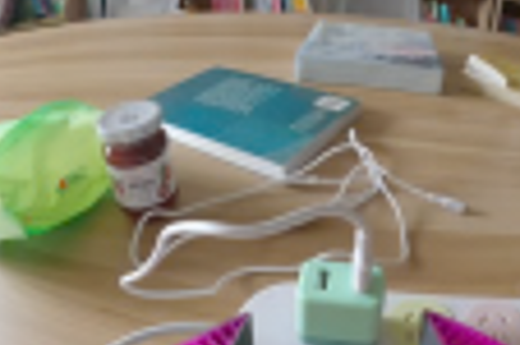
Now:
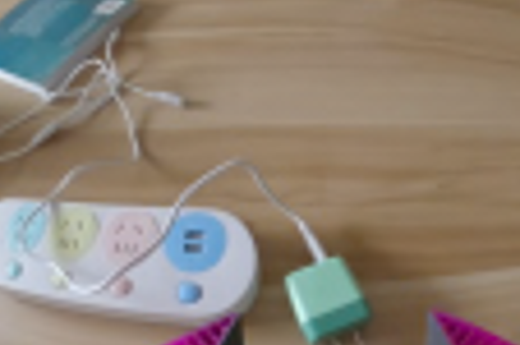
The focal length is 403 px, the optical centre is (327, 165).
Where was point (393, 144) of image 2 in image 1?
out of view
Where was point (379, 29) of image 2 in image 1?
out of view
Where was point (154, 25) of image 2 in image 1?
[385, 131]
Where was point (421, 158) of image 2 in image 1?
out of view
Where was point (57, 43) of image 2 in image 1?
[282, 126]
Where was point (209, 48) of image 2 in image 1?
[456, 162]
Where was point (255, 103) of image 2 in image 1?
out of view
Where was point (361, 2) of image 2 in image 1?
out of view
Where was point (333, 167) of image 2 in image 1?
out of view
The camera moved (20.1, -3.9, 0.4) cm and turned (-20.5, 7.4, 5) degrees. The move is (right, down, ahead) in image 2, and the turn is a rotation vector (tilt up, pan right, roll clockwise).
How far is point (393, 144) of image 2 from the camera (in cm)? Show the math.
In image 1: out of view, so can't triangulate
Estimated depth: about 33.3 cm
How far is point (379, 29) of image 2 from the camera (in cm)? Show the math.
In image 1: out of view, so can't triangulate
Estimated depth: about 43.4 cm
